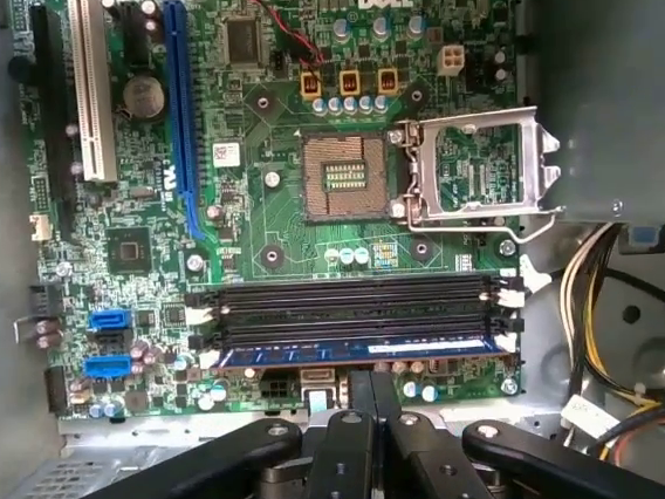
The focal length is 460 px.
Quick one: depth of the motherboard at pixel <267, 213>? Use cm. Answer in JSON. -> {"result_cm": 23.1}
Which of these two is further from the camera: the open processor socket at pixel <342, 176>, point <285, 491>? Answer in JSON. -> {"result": "open processor socket at pixel <342, 176>"}
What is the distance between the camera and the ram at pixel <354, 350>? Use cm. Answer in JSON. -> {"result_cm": 21.7}
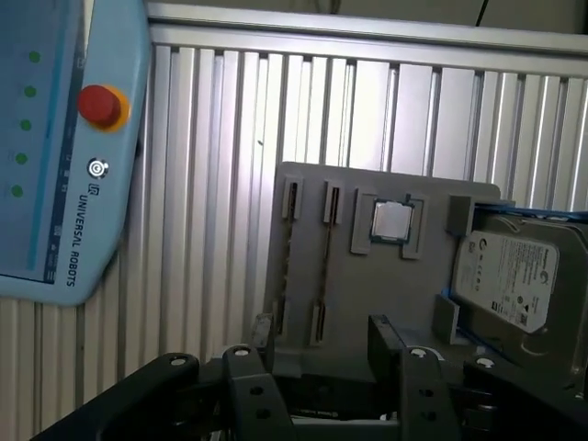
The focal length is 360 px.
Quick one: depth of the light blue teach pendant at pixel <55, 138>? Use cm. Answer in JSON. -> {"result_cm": 30.0}
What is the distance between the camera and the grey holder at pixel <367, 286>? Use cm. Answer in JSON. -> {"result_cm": 33.7}
